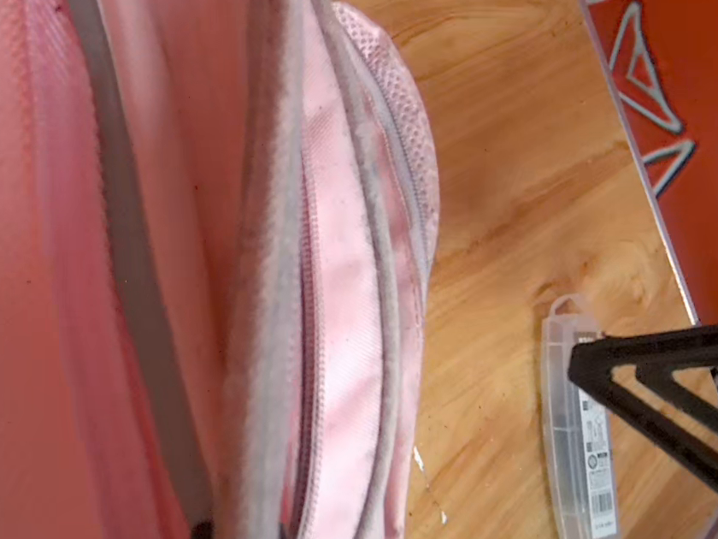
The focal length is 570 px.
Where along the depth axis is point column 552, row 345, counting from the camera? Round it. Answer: About 39 cm
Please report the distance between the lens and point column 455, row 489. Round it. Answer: About 34 cm
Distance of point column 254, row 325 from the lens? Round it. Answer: About 8 cm
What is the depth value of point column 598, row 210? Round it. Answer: About 46 cm
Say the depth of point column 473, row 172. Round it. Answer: About 38 cm
